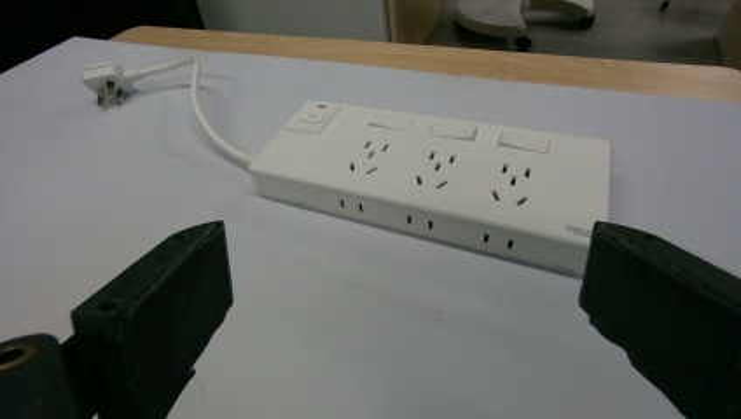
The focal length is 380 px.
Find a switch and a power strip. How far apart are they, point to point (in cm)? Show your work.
Switch: pixel (313, 119), depth: about 27.7 cm
Power strip: pixel (437, 178), depth: about 22.2 cm
Difference across the image: about 9.4 cm
Depth difference = 27.7 - 22.2 = 5.5 cm
Distance = sqrt(difference across the image^2 + depth difference^2) = sqrt(9.4^2 + 5.5^2) = 10.9 cm
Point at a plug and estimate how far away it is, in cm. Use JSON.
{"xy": [100, 81], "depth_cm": 37.6}
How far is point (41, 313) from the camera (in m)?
0.219
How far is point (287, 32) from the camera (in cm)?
159.4
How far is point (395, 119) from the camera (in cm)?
26.7
